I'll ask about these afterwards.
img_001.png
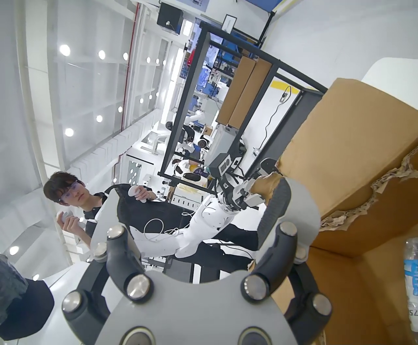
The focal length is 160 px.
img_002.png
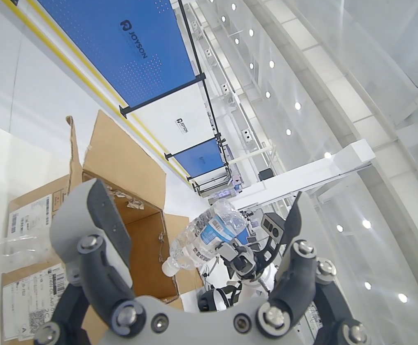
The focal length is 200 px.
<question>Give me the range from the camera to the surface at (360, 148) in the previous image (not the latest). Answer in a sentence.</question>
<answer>The camera's distance to the surface at (360, 148) in the previous image (not the latest) comes out to 18.6 cm.</answer>
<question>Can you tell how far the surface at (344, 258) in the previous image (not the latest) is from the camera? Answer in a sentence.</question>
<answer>The depth of the surface at (344, 258) in the previous image (not the latest) is 27.1 cm.</answer>
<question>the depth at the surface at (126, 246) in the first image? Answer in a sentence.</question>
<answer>The picture puts the surface at (126, 246) in the first image at a depth of 7.3 cm.</answer>
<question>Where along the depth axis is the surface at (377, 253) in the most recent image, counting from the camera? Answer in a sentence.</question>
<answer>Looking through the camera, the surface at (377, 253) in the most recent image is about 497.2 cm away.</answer>
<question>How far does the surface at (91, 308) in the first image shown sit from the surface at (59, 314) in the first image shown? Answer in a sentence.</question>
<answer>A string stretched from the surface at (59, 314) in the first image shown to the surface at (91, 308) in the first image shown would measure 41.6 cm.</answer>
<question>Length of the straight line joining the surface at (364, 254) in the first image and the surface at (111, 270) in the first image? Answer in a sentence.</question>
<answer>The estimated distance from the surface at (111, 270) in the first image to the surface at (364, 254) in the first image is 40.8 cm.</answer>
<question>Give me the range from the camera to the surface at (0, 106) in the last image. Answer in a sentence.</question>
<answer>The z-distance from the camera to the surface at (0, 106) in the last image is 98.3 cm.</answer>
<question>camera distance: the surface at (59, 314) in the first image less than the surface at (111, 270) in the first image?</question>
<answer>no</answer>
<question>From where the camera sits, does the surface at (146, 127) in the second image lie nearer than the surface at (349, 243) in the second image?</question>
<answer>yes</answer>
